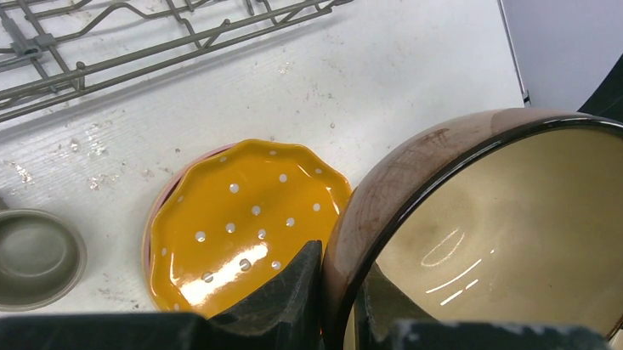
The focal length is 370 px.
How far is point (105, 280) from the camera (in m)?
0.306
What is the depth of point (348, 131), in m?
0.444
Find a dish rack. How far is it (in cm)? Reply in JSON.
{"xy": [42, 81], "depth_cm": 27.4}
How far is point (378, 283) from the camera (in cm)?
9.8
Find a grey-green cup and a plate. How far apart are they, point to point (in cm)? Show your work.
Grey-green cup: at (40, 250), depth ≈ 27.3 cm
Plate: at (255, 201), depth ≈ 32.8 cm
Difference in the image plane ≈ 15.3 cm
Depth difference = 32.8 − 27.3 = 5.5 cm
Total distance = √(difference in the image plane² + depth difference²) = √(15.3² + 5.5²) = 16.3 cm
